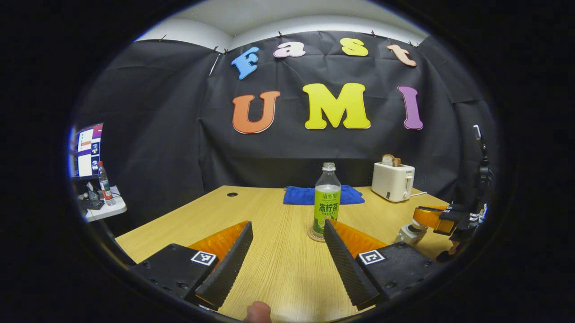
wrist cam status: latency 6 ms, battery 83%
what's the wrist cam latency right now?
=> The wrist cam latency is 6 ms.
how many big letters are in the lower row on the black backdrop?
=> There are three letters in the lower row.
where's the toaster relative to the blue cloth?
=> It's to the right of the blue cloth, on the table.
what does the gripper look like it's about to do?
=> grasp the bottle
Can you tell how far the folded blue towel seen at x=301, y=195 is from the camera?
=> 551 mm
